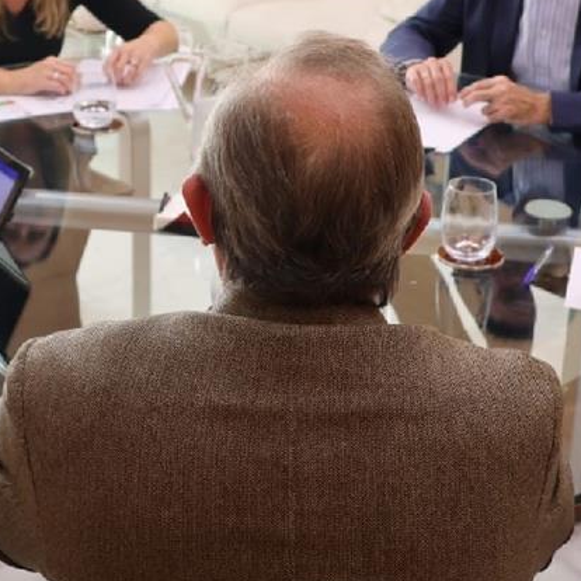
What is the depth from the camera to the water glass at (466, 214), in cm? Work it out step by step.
Edge pixels: (469, 176), (469, 264)
Actual size across the view ≈ 13.6 cm
Apparent size = 264 − 176 = 88 px
Focal length ≈ 1460 px
Distance = focal length × actual size ÷ apparent size = 1460 × 13.6 ÷ 88 = 225.6 cm
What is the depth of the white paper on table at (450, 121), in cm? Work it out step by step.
Edge pixels: (417, 123), (489, 123)
Actual size across the view ≈ 13.6 cm
Apparent size = 489 − 417 = 72 px
Distance = focal length × actual size ÷ apparent size = 1460 × 13.6 ÷ 72 = 275.8 cm
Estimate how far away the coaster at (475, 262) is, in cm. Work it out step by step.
Edge pixels: (436, 257), (504, 258)
Actual size across the view ≈ 10.4 cm
Apparent size = √((504 − 436)² + (258 − 257)²) = 68 px
Distance = focal length × actual size ÷ apparent size = 1460 × 10.4 ÷ 68 = 223.3 cm
